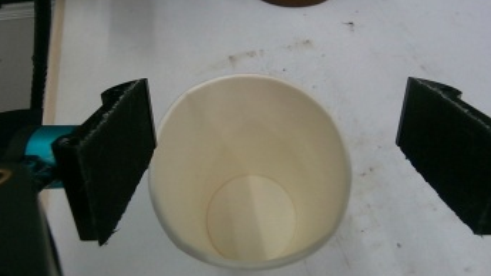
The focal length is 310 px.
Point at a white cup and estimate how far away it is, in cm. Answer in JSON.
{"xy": [251, 174], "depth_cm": 20.1}
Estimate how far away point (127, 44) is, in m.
0.27
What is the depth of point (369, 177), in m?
0.20
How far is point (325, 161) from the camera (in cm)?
13.3
